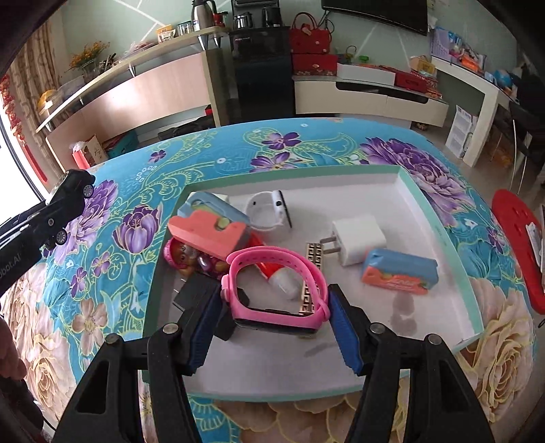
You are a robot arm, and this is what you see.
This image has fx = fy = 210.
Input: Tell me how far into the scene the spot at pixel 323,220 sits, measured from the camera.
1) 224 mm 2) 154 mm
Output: 1) 224 mm
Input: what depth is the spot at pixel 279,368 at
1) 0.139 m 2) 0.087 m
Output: 1) 0.139 m
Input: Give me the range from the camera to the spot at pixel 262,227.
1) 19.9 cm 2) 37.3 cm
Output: 1) 19.9 cm
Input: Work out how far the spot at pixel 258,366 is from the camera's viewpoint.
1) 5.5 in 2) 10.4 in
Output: 1) 5.5 in
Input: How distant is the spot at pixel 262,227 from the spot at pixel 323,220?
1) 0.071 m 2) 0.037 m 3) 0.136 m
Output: 1) 0.071 m
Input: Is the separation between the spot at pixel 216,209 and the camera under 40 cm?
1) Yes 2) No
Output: 1) Yes
